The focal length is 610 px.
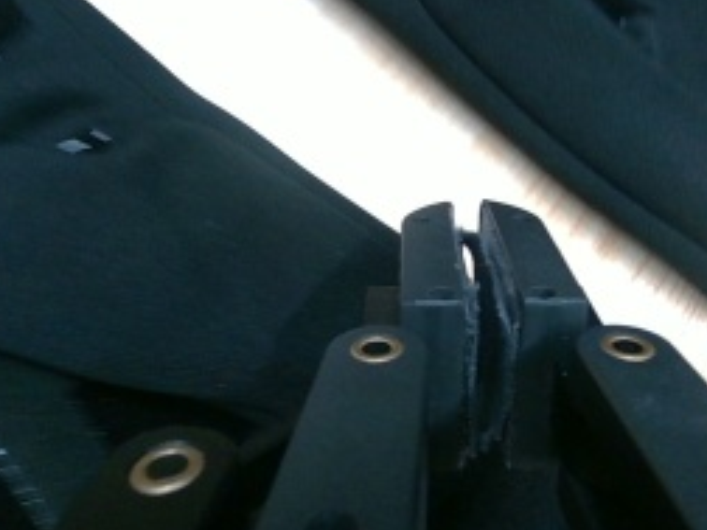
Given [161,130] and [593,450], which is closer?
[593,450]

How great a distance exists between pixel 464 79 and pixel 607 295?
58 mm

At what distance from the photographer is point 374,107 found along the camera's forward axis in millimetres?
135

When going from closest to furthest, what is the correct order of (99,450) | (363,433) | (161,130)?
(363,433), (99,450), (161,130)

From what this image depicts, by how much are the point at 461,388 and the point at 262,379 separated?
0.136 feet

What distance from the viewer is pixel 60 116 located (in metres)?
0.13

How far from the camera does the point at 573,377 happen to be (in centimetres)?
7.1

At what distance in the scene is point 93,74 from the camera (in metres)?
0.13

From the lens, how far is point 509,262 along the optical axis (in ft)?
0.29

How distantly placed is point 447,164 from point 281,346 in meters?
0.06

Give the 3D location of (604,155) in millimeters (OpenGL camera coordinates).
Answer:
(54, 24, -126)

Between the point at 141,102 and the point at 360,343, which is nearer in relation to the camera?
the point at 360,343

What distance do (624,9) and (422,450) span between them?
0.14 meters

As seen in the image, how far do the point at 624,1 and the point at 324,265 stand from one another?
108mm

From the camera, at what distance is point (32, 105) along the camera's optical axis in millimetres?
127

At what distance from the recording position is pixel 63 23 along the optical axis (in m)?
0.13

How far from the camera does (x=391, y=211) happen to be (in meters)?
0.12

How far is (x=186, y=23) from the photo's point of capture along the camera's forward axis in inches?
5.74

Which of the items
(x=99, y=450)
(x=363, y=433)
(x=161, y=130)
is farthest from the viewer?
(x=161, y=130)

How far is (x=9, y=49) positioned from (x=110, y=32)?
0.02 metres

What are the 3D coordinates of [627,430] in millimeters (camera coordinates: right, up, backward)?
(27, -16, -58)

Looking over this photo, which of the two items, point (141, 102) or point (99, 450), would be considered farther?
point (141, 102)

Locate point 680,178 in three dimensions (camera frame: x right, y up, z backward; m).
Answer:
(0.073, 0.019, -0.128)
